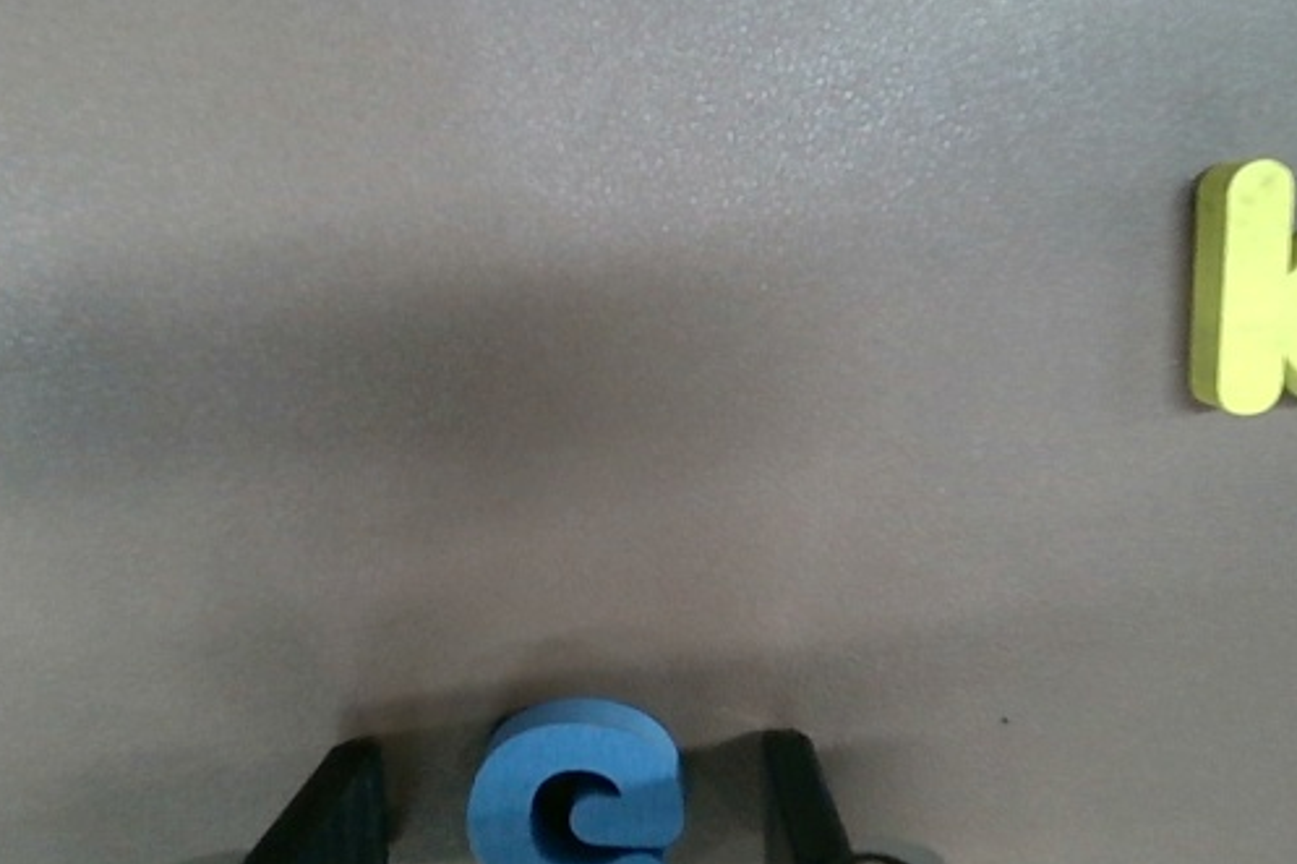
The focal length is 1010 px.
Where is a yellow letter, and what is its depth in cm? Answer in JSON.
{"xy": [1272, 288], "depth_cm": 13.1}
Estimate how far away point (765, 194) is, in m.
0.135
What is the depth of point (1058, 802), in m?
0.154
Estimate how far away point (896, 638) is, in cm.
14.8
